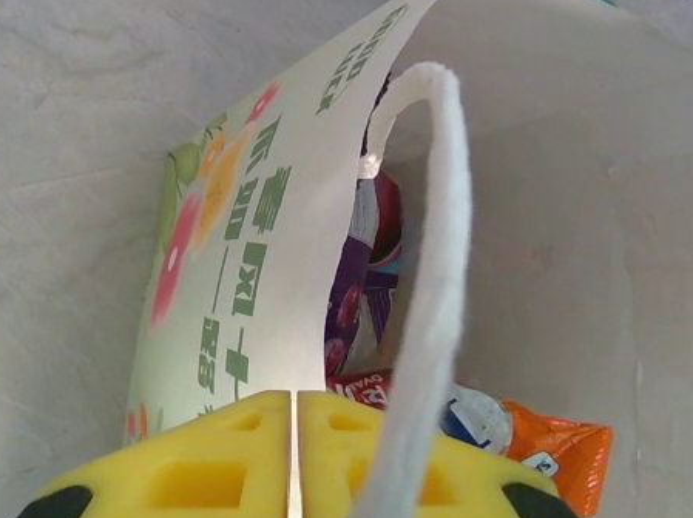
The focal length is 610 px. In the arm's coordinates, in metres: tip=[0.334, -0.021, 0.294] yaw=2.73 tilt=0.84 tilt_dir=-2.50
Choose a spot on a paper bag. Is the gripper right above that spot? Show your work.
Paper bag: at (627, 293)
Going straight down, the gripper lands at: (46, 368)
Error right in the picture ≈ 0.183 m
Error up in the picture ≈ 0.031 m
Picture right, in the arm's axes = (cos(yaw), sin(yaw)) = (cos(2.73), sin(2.73)) = (-0.916, 0.400)
Picture up, in the arm's axes = (-sin(yaw), cos(yaw)) = (-0.400, -0.916)
Move = error right * picture right + error up * picture up = 0.183 * (-0.916, 0.400) + 0.031 * (-0.400, -0.916) = (-0.180, 0.045) m
New position = tip + move = (0.334, -0.021) + (-0.180, 0.045) = (0.154, 0.024) m
Length of the move = sqrt((-0.180)^2 + 0.045^2) = 0.186 m
Lined up (within 0.02 m)? 0.186 >= 0.02, so no
